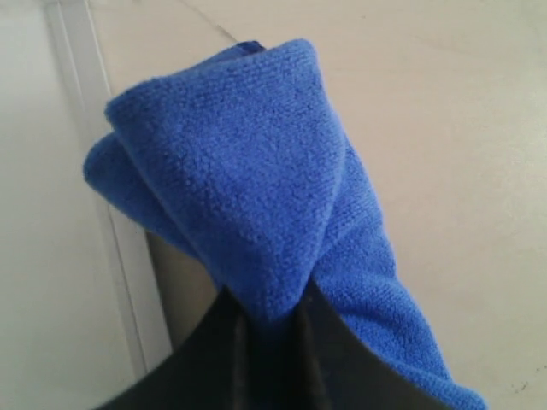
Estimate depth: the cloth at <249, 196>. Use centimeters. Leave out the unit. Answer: 9.2
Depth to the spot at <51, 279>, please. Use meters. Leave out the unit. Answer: 0.150
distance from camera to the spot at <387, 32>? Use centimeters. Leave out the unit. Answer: 19.8
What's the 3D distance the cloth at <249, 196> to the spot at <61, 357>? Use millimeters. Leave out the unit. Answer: 103
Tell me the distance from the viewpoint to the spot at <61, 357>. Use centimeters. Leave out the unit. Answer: 14.6
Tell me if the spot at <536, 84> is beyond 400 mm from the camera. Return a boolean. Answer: False
